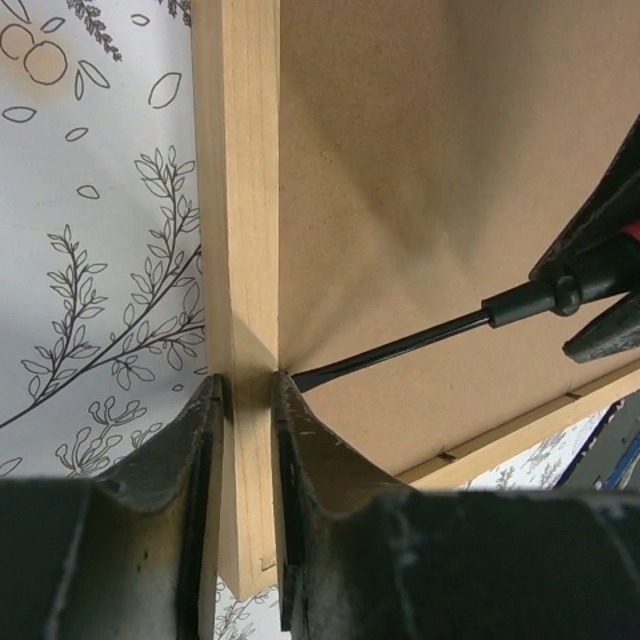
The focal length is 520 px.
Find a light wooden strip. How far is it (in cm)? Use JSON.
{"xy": [236, 40], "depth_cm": 11.5}
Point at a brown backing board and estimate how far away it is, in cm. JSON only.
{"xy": [450, 130], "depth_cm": 16.7}
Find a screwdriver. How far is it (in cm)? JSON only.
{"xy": [615, 266], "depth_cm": 13.6}
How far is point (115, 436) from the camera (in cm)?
14.4
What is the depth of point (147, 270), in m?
0.135
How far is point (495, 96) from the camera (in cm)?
17.4
